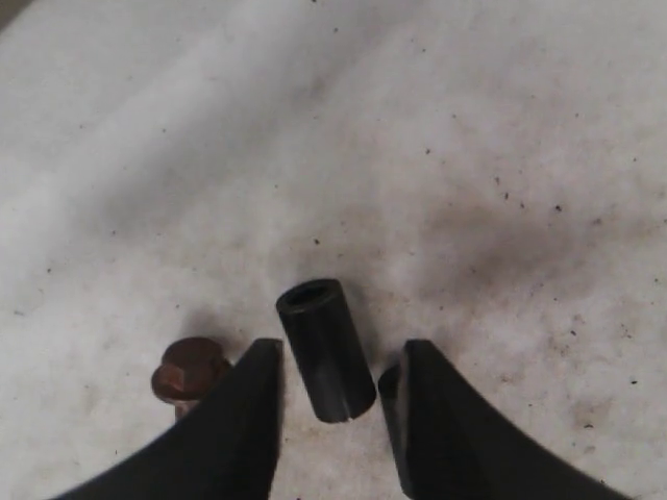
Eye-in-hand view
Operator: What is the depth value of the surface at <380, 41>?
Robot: About 4.9 inches from the camera.
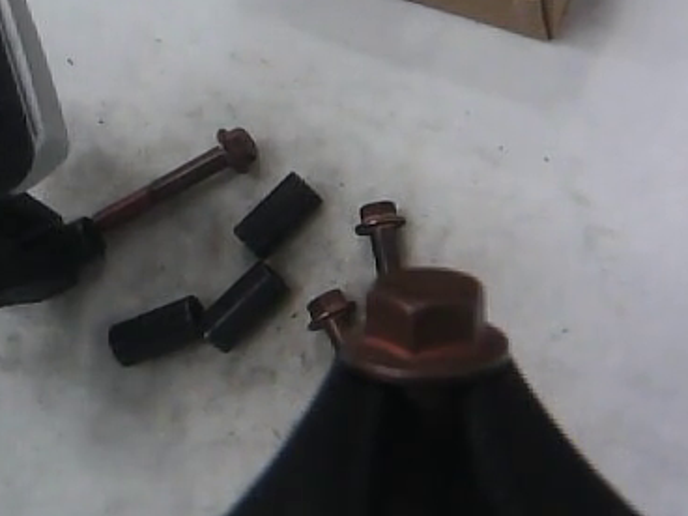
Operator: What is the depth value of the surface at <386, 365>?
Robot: About 4.2 inches from the camera.
